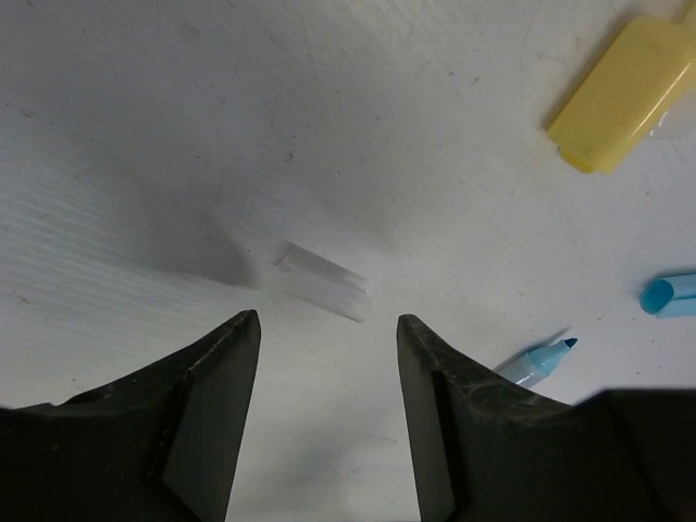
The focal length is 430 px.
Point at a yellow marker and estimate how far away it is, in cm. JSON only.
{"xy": [646, 70], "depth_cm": 11.6}
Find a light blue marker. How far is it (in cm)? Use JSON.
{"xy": [535, 364], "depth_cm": 25.1}
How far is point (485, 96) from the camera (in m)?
0.127
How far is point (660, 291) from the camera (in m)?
0.230
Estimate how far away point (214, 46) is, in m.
0.100
